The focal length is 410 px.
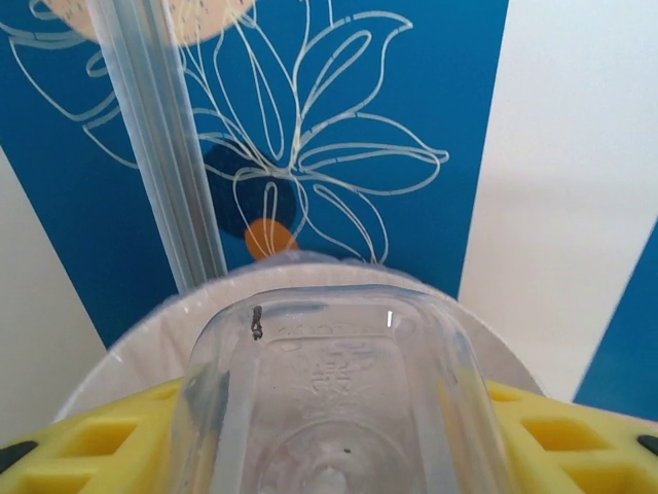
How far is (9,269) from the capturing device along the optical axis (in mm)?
266

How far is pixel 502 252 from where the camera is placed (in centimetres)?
33.6

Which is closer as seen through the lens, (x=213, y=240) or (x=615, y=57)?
(x=615, y=57)

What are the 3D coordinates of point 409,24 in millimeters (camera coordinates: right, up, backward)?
(54, 149, -269)

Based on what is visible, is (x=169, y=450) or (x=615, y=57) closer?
(x=169, y=450)

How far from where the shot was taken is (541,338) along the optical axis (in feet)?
1.209

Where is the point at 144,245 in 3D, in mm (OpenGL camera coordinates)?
(-175, 1, -381)

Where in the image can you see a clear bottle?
[329, 360]

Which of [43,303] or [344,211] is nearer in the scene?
[43,303]

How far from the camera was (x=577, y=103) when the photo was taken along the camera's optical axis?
26.1cm

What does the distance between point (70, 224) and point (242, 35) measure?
19.5cm

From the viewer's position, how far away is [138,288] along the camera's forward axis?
0.382 meters

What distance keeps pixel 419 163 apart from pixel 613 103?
0.129 meters

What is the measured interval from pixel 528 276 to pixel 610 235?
6.7cm

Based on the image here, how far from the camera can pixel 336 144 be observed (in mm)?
333

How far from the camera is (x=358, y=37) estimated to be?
11.18 inches

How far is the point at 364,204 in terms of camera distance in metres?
0.355

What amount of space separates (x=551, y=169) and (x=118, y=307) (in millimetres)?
374
